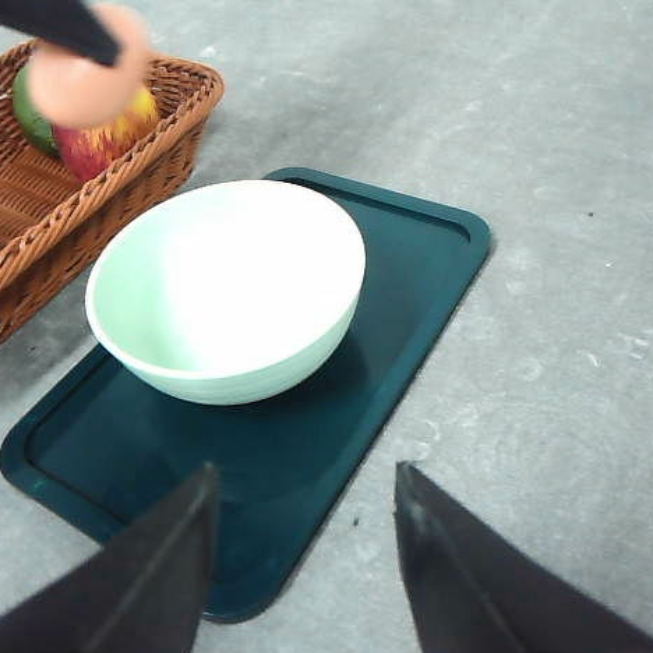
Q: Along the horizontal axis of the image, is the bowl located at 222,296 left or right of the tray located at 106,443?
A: Right.
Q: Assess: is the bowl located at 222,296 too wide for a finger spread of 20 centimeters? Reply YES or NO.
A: NO.
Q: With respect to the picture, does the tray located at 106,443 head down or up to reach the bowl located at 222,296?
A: Up.
